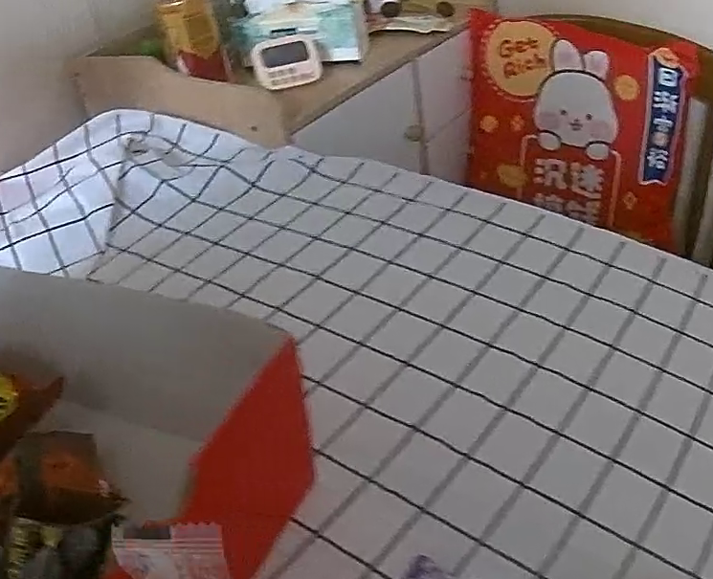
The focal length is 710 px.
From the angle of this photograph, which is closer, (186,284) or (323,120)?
(186,284)

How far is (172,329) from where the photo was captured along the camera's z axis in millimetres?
380

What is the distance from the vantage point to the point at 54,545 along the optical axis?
0.29m

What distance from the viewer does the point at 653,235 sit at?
1.05 m

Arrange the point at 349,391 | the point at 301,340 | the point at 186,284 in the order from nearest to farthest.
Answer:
1. the point at 349,391
2. the point at 301,340
3. the point at 186,284

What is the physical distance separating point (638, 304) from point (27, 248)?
0.53 meters

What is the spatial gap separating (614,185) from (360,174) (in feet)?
1.65

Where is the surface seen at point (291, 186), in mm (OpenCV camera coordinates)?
(-60, -101, 690)

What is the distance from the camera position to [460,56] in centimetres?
105.2

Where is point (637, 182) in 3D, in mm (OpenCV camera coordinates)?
(425, -173, 1007)

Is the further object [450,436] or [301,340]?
[301,340]

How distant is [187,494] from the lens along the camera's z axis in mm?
277

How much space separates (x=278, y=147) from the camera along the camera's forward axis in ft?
2.49

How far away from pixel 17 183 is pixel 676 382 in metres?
0.65

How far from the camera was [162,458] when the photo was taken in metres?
0.41

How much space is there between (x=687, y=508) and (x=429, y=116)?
2.463ft

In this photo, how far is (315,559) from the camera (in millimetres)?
356

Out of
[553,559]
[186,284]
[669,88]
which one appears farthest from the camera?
[669,88]

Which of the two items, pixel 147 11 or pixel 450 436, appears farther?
pixel 147 11

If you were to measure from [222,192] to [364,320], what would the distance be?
0.25 metres

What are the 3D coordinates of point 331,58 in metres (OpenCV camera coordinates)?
(-0.020, -0.296, 0.882)

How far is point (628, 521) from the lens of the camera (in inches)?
14.27

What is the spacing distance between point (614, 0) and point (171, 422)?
971 mm
